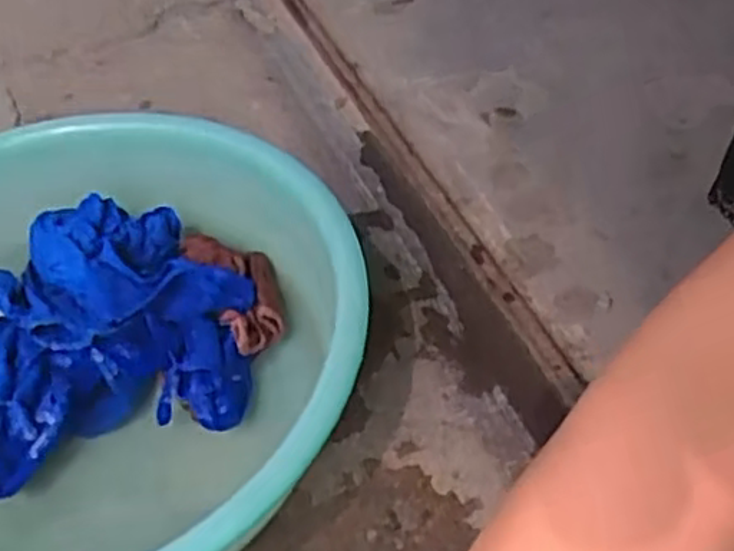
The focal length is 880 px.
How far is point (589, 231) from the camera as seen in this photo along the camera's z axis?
2.382 ft

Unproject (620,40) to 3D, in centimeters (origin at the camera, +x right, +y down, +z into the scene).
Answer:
(25.9, -24.1, 88.6)

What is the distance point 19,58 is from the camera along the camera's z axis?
2.878 ft

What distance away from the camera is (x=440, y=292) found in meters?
0.69

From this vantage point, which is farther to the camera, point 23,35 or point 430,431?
point 23,35

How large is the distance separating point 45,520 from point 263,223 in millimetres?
229

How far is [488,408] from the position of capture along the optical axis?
1.992 feet

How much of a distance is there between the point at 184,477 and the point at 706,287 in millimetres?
375

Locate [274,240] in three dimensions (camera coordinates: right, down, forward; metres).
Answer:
(-0.064, -0.024, 0.626)

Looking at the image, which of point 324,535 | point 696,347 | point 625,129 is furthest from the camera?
point 625,129

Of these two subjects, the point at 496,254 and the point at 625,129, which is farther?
the point at 625,129

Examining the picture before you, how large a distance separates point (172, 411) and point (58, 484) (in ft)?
0.26

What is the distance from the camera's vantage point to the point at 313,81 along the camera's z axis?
84.9 centimetres

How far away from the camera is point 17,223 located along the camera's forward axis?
2.103 ft

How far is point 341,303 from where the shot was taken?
0.52m

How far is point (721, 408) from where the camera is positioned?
0.29m

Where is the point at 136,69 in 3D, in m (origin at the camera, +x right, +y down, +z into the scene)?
(-0.215, -0.194, 0.860)

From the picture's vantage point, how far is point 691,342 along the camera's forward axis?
0.30 metres

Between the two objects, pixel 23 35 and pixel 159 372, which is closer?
pixel 159 372

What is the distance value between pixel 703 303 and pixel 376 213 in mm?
455

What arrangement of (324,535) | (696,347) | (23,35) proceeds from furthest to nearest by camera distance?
(23,35) → (324,535) → (696,347)

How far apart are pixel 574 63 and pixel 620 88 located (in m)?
0.05

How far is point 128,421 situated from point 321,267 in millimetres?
159
